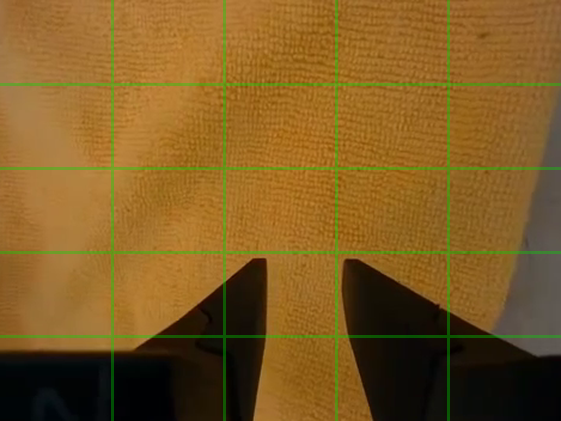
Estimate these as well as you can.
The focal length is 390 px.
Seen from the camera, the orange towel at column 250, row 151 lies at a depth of one hundred thirty-one millimetres.
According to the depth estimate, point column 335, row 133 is one hundred twenty-three millimetres from the camera.
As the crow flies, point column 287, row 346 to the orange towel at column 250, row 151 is seventy-two millimetres.
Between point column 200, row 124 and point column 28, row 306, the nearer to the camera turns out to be point column 200, row 124.
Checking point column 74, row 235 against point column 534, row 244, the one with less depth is point column 534, row 244.
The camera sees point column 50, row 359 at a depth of thirty-four millimetres.
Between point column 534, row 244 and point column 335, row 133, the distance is seventy-three millimetres.
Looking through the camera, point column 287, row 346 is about one hundred forty-three millimetres away.
